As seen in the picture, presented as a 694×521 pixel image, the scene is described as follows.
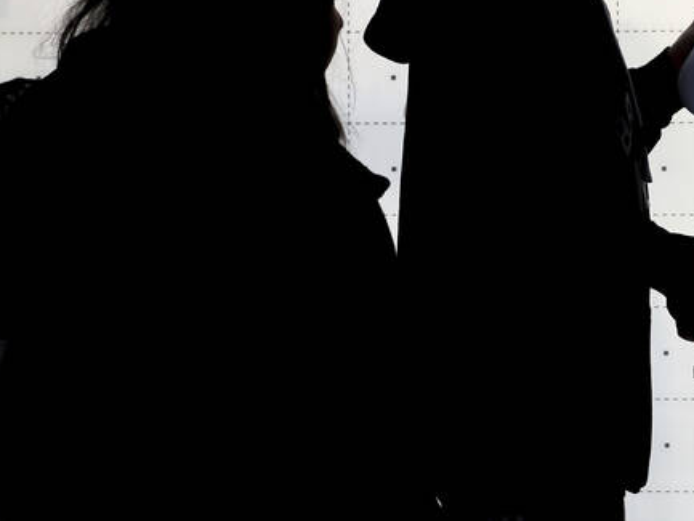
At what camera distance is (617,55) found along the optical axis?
2.04m

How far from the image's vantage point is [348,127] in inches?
127

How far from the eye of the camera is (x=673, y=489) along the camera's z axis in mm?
3099

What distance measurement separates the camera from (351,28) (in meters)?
3.21

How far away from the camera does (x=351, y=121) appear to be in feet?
10.6
